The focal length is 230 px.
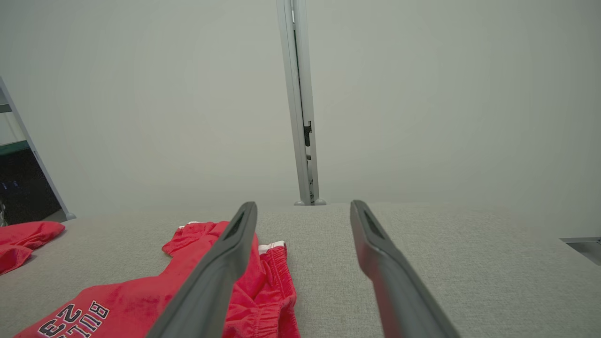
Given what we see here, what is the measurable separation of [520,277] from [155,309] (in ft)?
1.329

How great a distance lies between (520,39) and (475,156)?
0.312 m

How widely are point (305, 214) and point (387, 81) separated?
0.437 meters

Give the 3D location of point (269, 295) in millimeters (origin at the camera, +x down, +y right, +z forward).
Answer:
(135, -31, 242)

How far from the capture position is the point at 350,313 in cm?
23.5

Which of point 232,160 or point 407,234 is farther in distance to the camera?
point 232,160

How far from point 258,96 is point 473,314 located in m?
0.646

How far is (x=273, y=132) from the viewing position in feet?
2.320

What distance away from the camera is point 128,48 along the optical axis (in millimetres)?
647

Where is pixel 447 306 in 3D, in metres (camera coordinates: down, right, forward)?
(0.143, 0.152, 0.231)

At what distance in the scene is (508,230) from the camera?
1.148 ft

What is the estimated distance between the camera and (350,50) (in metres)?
0.611

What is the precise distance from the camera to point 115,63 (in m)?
0.666

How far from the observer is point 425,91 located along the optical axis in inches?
24.40

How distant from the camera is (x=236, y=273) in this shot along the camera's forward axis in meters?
0.080

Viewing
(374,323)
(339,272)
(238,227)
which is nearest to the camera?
(238,227)

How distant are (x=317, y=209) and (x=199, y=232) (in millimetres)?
216

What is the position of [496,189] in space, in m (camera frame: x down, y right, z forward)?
(0.065, 0.606, 0.689)

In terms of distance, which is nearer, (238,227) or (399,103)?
(238,227)

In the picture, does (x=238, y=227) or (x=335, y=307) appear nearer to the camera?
(x=238, y=227)

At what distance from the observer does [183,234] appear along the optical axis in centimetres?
37.6

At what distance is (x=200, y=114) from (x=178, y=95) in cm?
8.4

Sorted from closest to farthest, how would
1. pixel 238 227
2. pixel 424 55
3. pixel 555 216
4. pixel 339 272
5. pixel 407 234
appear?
pixel 238 227 < pixel 339 272 < pixel 407 234 < pixel 424 55 < pixel 555 216
